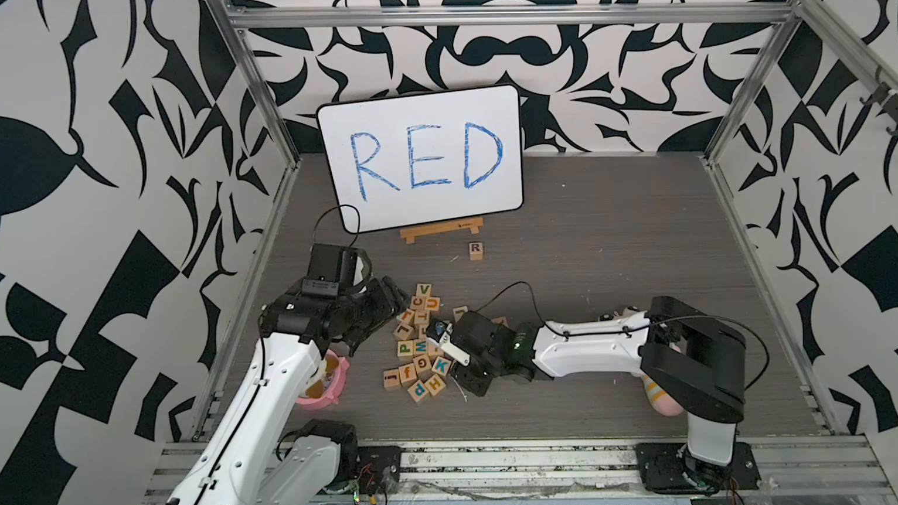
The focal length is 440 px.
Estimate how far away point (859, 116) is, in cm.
79.9
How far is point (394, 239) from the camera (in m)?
1.030
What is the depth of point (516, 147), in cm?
98.2
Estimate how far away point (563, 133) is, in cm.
122.4
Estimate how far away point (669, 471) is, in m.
0.750
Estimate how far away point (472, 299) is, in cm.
96.9
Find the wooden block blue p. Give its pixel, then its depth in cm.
(417, 391), 81.6 cm
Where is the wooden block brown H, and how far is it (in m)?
(434, 385), 0.819 m
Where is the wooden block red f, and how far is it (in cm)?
(407, 372), 83.6 cm
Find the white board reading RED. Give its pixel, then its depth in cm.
(411, 160), 95.3 cm
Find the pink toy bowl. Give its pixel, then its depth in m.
(324, 386), 0.800 m
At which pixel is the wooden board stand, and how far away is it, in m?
(410, 234), 1.015 m
